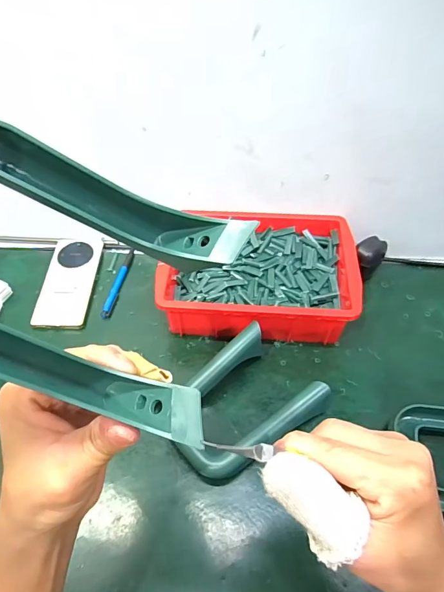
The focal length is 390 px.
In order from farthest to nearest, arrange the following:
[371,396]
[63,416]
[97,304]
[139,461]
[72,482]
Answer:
[97,304]
[371,396]
[139,461]
[63,416]
[72,482]

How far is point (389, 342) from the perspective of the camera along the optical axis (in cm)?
51.0

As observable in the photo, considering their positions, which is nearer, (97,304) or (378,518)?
(378,518)

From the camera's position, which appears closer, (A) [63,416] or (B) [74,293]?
(A) [63,416]

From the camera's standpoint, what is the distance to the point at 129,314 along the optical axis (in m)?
0.544

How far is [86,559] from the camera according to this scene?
1.128 feet

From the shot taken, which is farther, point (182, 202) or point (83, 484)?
point (182, 202)

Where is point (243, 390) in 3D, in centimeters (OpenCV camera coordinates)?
(2.6, 11.8, 47.4)

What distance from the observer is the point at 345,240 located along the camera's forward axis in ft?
1.746

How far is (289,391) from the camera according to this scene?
466mm

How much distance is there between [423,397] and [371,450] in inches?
12.08

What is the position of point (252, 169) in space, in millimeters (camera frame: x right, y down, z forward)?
(38, -165, 534)

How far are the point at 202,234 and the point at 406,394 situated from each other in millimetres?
370

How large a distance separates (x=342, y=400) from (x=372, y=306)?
0.155 m

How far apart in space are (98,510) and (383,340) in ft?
1.300

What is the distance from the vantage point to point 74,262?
590 millimetres

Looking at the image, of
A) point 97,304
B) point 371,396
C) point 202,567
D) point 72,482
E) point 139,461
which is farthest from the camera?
point 97,304

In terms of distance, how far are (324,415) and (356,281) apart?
0.167m

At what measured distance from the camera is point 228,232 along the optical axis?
0.226 meters

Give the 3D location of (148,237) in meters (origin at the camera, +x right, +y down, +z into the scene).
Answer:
(-0.047, -0.036, 0.246)

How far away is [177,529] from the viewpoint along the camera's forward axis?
36.8 centimetres

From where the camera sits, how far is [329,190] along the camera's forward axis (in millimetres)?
535

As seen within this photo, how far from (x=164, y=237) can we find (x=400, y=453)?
187 mm
